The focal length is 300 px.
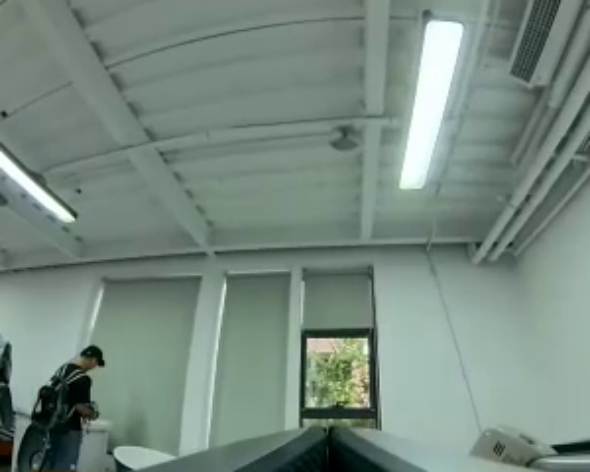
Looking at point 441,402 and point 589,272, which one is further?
point 441,402

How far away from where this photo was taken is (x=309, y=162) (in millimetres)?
2455

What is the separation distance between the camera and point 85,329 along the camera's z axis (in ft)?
11.582

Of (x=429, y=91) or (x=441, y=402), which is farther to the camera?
(x=441, y=402)

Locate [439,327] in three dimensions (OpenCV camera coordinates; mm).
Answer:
(1533, 947, 2814)

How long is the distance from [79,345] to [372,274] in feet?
12.908

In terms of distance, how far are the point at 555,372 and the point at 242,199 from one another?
11.639ft

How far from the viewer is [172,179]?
8.667 ft

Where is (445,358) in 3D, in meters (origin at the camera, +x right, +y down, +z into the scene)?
(1.540, 1.237, 2.626)

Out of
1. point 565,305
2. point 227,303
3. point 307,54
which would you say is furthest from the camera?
point 227,303

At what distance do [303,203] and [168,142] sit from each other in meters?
1.300

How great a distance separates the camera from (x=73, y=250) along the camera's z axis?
3693 millimetres

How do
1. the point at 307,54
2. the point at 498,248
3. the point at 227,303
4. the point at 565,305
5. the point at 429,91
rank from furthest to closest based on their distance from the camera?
1. the point at 227,303
2. the point at 498,248
3. the point at 565,305
4. the point at 307,54
5. the point at 429,91

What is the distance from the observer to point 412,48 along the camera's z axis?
5.333 feet

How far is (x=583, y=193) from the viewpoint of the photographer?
1.952 meters

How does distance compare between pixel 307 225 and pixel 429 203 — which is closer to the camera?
pixel 429 203

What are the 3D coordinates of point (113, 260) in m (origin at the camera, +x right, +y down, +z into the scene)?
(-2.592, 0.280, 3.961)

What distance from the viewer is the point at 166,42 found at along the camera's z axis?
1.771m

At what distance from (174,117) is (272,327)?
2.331 m

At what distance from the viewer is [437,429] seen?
2.277 metres

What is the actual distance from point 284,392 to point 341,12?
3.241m

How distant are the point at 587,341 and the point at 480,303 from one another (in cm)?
119.8

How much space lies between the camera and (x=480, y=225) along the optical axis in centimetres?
272.6
